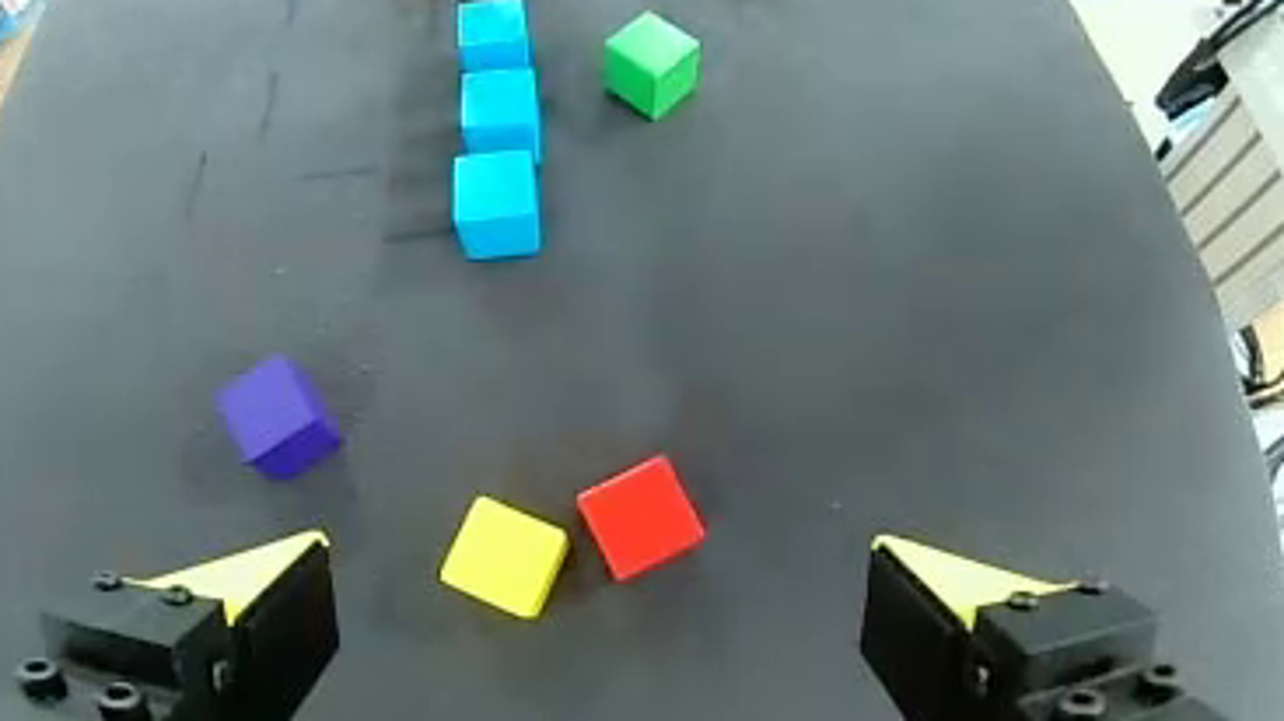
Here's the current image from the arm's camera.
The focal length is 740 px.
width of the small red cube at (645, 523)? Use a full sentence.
The span of the small red cube at (645, 523) from edge to edge is 3.0 centimetres.
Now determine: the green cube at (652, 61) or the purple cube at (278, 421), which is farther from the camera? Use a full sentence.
Of the green cube at (652, 61) and the purple cube at (278, 421), the one farther from the camera is the green cube.
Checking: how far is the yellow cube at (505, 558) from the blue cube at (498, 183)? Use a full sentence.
The yellow cube at (505, 558) and the blue cube at (498, 183) sit about 13.6 centimetres from each other.
